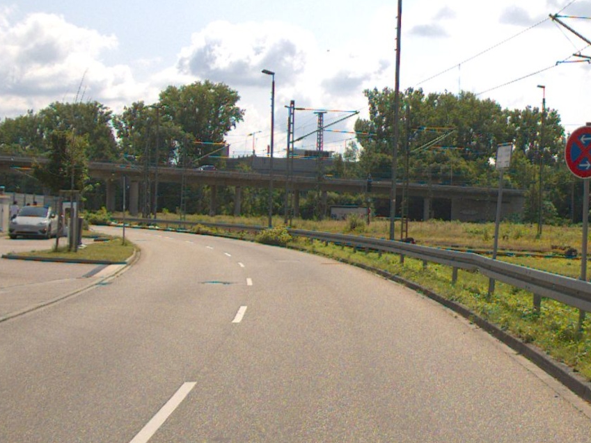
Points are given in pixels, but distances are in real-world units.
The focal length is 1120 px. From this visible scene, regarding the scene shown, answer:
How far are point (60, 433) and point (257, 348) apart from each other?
17.7 feet

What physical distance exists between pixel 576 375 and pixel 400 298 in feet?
38.3

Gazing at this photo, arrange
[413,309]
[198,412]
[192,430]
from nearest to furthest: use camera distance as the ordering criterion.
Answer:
[192,430] → [198,412] → [413,309]

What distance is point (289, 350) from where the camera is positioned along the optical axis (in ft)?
43.8

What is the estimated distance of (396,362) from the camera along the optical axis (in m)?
12.3

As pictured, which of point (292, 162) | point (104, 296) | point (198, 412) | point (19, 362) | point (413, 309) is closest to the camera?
point (198, 412)

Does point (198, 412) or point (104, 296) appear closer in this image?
point (198, 412)

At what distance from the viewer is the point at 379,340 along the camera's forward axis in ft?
47.6

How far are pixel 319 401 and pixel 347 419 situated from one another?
3.26 ft

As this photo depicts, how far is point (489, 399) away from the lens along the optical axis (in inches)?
381

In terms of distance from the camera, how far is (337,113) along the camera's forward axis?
63027 mm

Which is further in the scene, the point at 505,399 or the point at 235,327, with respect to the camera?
the point at 235,327

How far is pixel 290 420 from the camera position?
28.7 ft

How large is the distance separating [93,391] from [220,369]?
1673 millimetres

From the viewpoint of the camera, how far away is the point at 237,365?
12190 millimetres

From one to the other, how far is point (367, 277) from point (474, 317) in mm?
12896

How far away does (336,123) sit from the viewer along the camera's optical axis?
62845 mm

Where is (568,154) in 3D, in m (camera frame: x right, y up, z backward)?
(3.27, 0.76, -13.24)

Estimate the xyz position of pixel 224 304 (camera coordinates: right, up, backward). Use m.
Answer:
(-1.26, -1.42, -20.45)

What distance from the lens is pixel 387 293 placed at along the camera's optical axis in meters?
23.4

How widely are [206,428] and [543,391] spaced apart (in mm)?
3290

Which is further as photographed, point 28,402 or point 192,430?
point 28,402

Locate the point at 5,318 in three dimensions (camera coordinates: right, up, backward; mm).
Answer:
(-4492, -1437, -18120)
